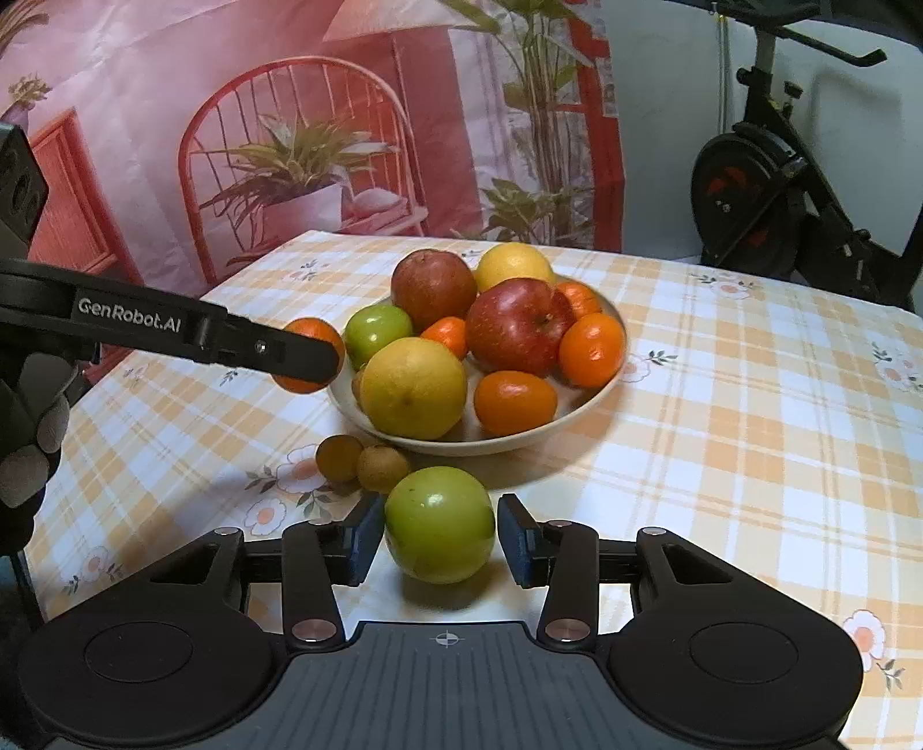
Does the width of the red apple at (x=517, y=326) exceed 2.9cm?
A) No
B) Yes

B

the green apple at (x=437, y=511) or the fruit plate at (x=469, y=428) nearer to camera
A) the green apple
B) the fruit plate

A

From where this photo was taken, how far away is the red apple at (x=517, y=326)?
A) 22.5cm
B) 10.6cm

A

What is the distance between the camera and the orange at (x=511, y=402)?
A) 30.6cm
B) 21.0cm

B

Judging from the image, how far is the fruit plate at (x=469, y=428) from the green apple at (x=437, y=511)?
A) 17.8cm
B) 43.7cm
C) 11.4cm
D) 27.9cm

C

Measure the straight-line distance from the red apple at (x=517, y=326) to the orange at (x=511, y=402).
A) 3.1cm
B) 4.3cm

B

